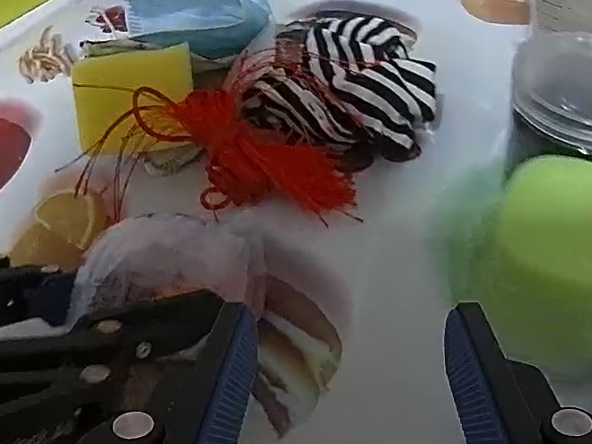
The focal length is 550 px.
**Swinging the camera right or left would put the green-lidded container at (565, 256) closer to the centre of view. Which is it?**
right

**Does the green-lidded container at (565, 256) come after or before the image centre in a right-to-left scan?**
before

